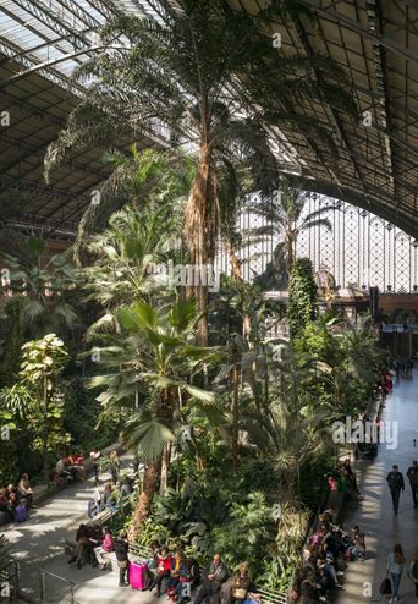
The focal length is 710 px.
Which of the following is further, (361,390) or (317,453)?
(361,390)

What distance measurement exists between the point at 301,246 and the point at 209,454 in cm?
4231

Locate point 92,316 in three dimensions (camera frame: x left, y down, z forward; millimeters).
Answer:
(5215, 628, 31366)

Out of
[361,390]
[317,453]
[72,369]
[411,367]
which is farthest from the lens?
[411,367]

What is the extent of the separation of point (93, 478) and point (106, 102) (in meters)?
9.67

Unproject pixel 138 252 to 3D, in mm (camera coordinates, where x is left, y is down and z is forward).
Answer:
(1579, -1111, 15806)

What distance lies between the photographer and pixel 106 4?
2671cm

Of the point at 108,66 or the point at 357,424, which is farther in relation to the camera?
the point at 357,424

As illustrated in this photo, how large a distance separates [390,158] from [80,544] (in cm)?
2343

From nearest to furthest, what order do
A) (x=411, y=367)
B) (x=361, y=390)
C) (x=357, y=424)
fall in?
(x=357, y=424) < (x=361, y=390) < (x=411, y=367)

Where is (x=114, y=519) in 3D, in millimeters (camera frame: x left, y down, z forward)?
(1882, 4309, 13949)

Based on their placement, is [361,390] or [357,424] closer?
[357,424]

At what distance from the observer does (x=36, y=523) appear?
49.0 feet

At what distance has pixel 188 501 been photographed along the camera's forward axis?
13.1 meters

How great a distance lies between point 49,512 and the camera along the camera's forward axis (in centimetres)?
1572

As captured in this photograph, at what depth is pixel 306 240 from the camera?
5603 centimetres

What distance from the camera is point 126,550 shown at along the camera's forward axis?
11799mm

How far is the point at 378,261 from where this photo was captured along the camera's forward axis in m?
55.6

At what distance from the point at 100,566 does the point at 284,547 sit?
3288mm

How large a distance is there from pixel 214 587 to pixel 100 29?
1089cm

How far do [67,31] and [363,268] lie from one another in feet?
108

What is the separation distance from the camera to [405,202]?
43732 mm

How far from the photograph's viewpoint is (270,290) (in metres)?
43.1
